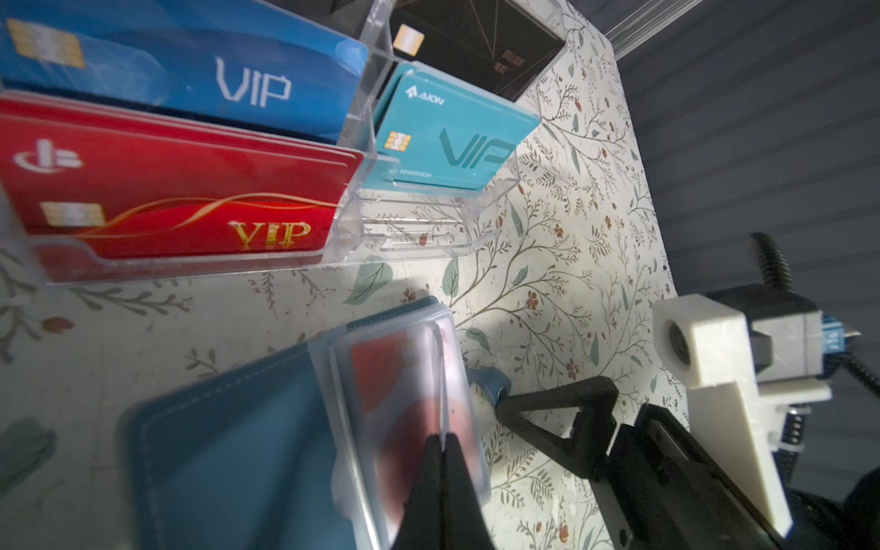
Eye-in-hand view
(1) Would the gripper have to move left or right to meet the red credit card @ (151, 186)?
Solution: Left
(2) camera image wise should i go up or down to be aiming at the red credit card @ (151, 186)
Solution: Up
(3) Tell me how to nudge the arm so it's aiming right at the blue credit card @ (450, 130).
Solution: 0.007 m to the right; 0.079 m up
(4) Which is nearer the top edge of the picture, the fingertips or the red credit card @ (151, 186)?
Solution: The red credit card @ (151, 186)
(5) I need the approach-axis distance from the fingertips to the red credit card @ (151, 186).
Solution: Around 0.033 m
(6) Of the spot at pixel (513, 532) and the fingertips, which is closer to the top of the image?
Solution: The fingertips
